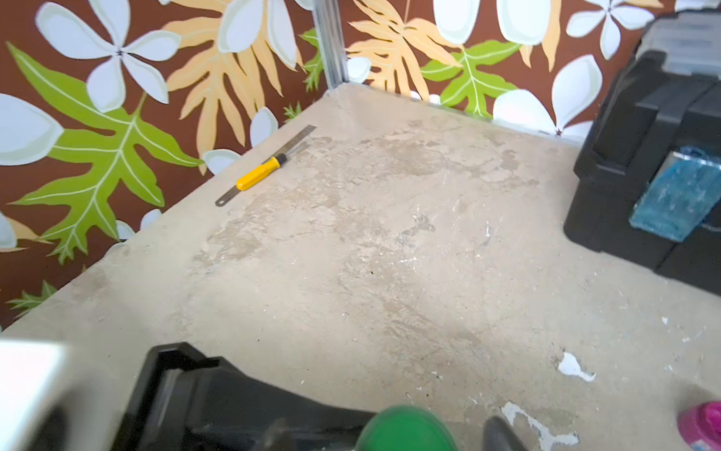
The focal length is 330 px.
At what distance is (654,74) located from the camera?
25.9cm

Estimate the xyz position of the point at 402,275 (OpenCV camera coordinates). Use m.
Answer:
(0.051, 0.056, 0.389)

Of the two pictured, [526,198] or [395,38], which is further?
[395,38]

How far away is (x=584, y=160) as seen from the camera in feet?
1.019

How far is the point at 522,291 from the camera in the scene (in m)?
0.349

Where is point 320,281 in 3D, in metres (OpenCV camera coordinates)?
(-0.046, 0.064, 0.402)

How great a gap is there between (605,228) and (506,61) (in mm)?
320

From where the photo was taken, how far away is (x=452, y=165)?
19.86 inches

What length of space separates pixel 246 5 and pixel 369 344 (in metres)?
0.548

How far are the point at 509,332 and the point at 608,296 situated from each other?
4.51 inches

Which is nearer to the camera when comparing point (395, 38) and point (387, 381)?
point (387, 381)

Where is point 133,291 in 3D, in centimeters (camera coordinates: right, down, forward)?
(-28.5, 8.0, 43.8)

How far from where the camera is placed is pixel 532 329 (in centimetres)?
31.9

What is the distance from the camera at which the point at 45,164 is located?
0.452 m

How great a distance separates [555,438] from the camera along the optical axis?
256 millimetres

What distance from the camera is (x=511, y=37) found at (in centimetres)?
51.2

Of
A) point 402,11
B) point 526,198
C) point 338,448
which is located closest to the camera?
point 338,448

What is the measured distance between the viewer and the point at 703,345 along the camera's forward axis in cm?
28.1

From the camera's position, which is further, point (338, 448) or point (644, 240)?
point (644, 240)

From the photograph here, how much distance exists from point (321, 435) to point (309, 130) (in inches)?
22.39

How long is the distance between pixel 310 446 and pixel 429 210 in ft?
1.193

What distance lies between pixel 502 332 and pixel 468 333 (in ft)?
0.111

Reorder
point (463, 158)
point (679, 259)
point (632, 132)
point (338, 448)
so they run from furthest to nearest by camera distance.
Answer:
point (463, 158)
point (679, 259)
point (632, 132)
point (338, 448)
